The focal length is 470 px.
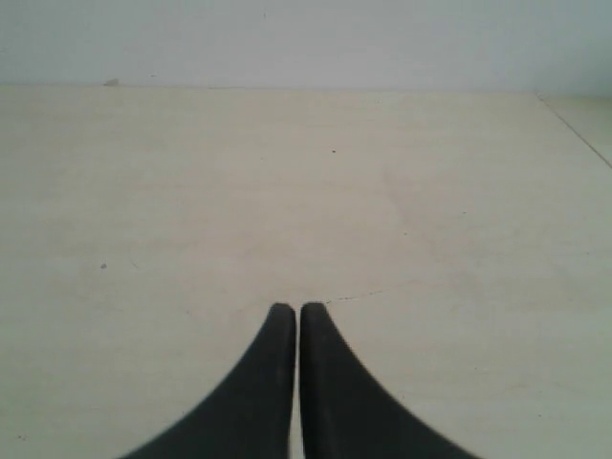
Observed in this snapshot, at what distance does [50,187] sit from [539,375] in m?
0.440

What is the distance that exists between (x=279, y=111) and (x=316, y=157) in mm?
127

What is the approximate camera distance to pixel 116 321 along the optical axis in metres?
0.326

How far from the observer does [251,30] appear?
623 mm

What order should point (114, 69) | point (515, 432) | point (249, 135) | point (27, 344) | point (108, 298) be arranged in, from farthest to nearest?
point (114, 69) → point (249, 135) → point (108, 298) → point (27, 344) → point (515, 432)

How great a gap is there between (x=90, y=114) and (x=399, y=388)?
493 mm

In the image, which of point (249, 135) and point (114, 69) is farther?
point (114, 69)

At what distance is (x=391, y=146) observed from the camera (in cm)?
54.9

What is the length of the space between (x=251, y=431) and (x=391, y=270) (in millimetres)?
324

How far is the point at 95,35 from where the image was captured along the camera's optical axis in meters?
0.619

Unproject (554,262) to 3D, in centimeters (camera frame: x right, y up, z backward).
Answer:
(20.6, -4.4, -39.3)

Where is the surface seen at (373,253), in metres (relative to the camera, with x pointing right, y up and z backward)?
(0.057, -0.037, -0.393)

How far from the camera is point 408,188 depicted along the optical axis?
47.6cm

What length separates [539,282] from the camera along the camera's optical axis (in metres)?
0.374

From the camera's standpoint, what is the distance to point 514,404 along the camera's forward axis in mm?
287

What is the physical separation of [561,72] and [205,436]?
75.5cm

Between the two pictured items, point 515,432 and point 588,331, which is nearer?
point 515,432

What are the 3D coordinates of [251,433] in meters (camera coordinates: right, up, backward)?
(-0.007, -0.030, -0.064)

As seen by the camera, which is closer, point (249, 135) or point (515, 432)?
point (515, 432)

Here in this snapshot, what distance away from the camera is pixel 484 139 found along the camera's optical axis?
22.48 inches

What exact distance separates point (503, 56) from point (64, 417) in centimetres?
65.5

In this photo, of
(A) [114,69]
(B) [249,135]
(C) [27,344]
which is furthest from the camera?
(A) [114,69]

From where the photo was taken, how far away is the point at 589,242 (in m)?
0.417
